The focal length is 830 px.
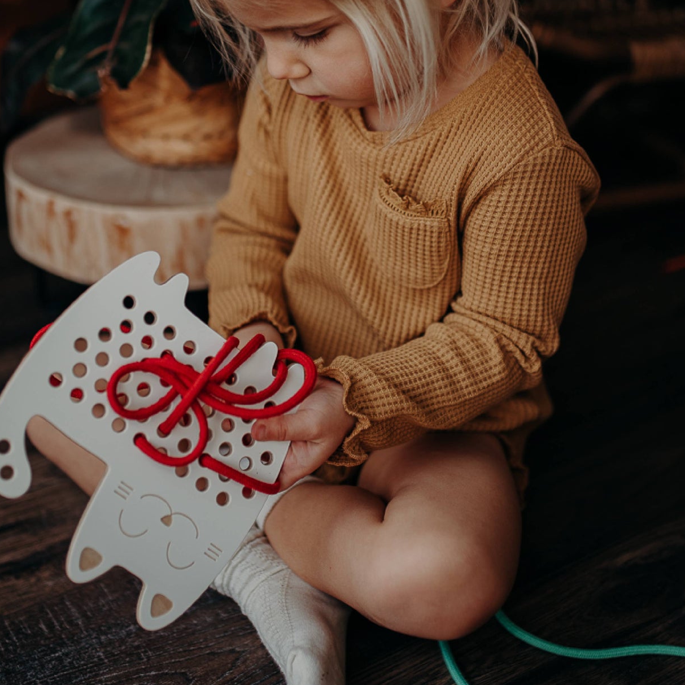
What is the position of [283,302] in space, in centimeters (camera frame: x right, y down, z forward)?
(-7, -4, 91)

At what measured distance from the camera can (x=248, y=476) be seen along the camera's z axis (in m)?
0.68

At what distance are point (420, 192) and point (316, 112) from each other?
0.15 metres

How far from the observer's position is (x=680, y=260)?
1504mm

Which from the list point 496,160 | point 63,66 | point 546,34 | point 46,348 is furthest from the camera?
point 546,34

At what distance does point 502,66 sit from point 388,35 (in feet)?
0.50

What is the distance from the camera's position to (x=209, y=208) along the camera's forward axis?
1094mm

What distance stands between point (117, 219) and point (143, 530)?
0.55m

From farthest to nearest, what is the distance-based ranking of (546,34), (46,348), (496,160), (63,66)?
(546,34)
(63,66)
(496,160)
(46,348)

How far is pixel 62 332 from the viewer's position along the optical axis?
62 centimetres

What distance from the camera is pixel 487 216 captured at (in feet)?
2.44

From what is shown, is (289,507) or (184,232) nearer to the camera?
(289,507)

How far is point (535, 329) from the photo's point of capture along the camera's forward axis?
0.78 meters

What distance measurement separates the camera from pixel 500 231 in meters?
0.74

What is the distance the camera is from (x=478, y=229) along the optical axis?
2.48ft

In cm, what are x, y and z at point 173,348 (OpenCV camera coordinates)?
(-14, 0, 66)

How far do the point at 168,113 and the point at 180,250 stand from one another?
0.69 ft

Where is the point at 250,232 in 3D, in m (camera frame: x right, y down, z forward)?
(-0.11, -0.13, 0.96)

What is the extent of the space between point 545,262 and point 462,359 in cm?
12

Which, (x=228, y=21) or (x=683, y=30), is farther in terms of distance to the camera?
(x=683, y=30)

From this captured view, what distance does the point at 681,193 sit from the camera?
1.69 m

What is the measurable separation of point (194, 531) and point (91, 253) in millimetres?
572

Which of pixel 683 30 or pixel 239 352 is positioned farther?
pixel 683 30
